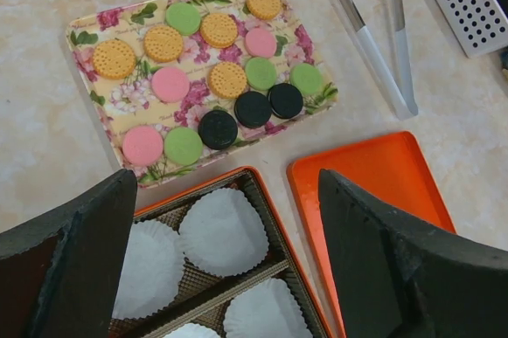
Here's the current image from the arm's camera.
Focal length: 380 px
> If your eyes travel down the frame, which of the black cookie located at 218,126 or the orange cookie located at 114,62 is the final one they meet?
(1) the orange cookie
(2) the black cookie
(2)
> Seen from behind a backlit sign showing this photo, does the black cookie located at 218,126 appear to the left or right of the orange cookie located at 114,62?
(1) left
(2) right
(1)
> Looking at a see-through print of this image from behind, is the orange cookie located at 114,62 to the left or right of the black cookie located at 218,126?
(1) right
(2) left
(1)
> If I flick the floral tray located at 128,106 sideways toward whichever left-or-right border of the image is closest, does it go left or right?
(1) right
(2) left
(2)
